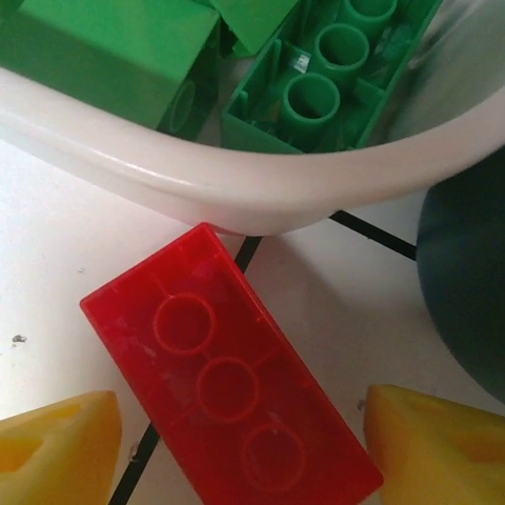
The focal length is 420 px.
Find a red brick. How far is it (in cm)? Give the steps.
Pixel: (229, 392)
Opposite edges: (164, 439), (294, 351)
Apparent size = sqrt((294 - 164)^2 + (439 - 351)^2) = 157 px
True size ≈ 3.1 cm
Distance from the camera = focal length * true size / apparent size = 420 * 3.1 / 157 = 8.3 cm
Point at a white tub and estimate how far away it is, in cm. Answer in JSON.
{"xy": [106, 147], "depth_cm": 4.8}
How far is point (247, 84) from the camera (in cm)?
9.4
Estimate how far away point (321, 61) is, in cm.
9.8
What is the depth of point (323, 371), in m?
0.11
